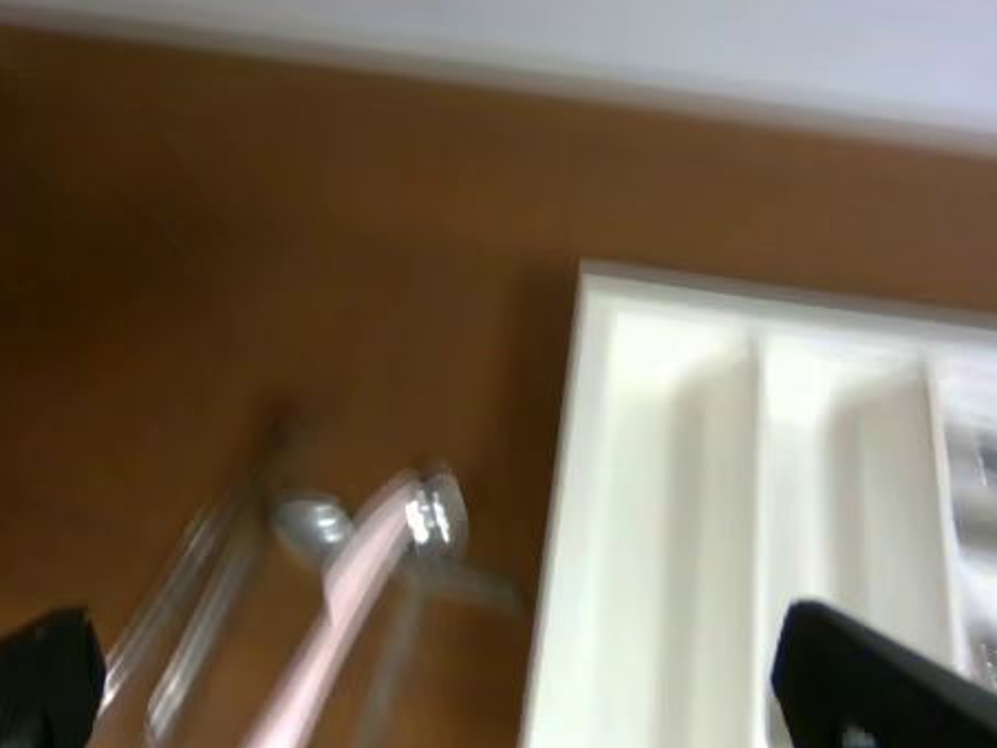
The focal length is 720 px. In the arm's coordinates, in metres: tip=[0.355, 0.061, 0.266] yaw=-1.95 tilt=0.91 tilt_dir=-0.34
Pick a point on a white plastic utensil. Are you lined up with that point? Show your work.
White plastic utensil: pixel (356, 576)
Spot straight below the gripper: (467, 710)
Offset right in the picture ~ -0.057 m
Offset up in the picture ~ 0.062 m
Picture right, in the arm's axes = (cos(yaw), sin(yaw)) = (cos(-1.95), sin(-1.95)) = (-0.370, -0.929)
Picture up, in the arm's axes = (-sin(yaw), cos(yaw)) = (0.929, -0.370)
Move = offset right * picture right + offset up * picture up = -0.057 * (-0.370, -0.929) + 0.062 * (0.929, -0.370) = (0.079, 0.030) m
Goal = tip + move = (0.355, 0.061) + (0.079, 0.030) = (0.434, 0.091) m
Distance to move = sqrt(0.079**2 + 0.030**2) = 0.085 m
Lined up (within 0.02 m)? 0.085 >= 0.02, so no
